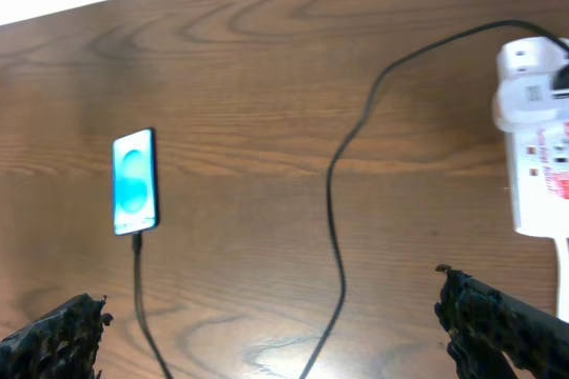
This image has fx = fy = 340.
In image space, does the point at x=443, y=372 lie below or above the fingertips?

In the image, the point at x=443, y=372 is below the fingertips.

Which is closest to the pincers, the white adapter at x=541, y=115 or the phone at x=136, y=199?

Of the white adapter at x=541, y=115 and the phone at x=136, y=199, the fingers are closer to the white adapter.

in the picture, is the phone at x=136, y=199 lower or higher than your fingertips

In the picture, the phone at x=136, y=199 appears higher than the fingertips.

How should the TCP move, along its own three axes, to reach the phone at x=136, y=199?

In gripper coordinates, the offset from the fingertips to the phone at x=136, y=199 is 18.0 cm to the left, 15.5 cm down and 38.0 cm forward.

